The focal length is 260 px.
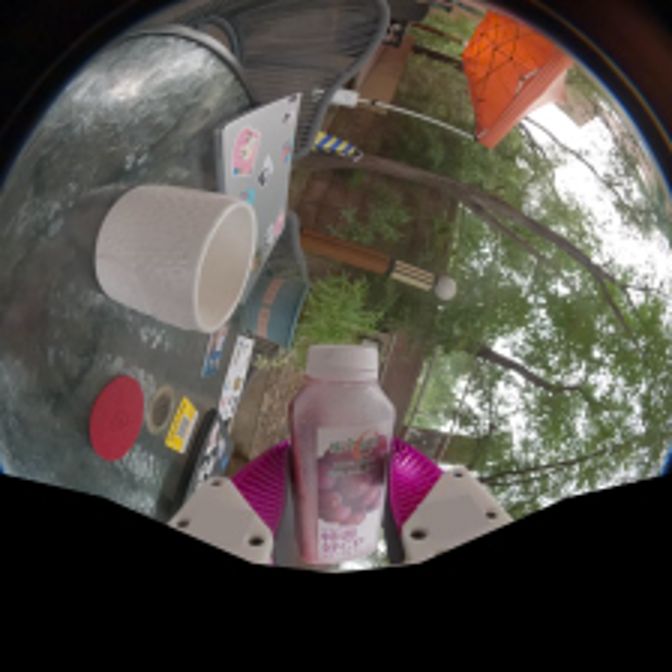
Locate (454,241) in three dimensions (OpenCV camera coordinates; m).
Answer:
(1.382, -1.098, 2.747)

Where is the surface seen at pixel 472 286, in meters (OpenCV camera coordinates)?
(1.595, -0.566, 2.777)

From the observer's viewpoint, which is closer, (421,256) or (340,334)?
(340,334)

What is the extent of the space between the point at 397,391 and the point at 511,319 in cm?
177.7

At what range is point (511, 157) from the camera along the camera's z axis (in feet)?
7.863

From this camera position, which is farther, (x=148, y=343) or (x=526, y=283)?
(x=526, y=283)

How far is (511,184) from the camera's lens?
252.1 centimetres

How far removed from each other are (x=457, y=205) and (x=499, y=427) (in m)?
3.012

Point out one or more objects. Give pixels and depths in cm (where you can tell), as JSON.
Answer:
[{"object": "pale cap", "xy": [343, 364]}, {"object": "white cup", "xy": [175, 259], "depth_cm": 11.8}, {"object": "round glass table", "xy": [121, 121]}, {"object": "red round lid", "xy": [115, 424]}]

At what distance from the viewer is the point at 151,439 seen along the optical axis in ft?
0.797

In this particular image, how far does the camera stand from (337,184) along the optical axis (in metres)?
2.773

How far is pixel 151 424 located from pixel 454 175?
3602 millimetres

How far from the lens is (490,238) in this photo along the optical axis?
2680 millimetres

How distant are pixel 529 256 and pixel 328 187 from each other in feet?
8.999

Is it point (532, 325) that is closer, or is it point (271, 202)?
point (271, 202)

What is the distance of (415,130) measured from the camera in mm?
2553

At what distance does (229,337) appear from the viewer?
0.478 meters

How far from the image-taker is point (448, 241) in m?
2.767
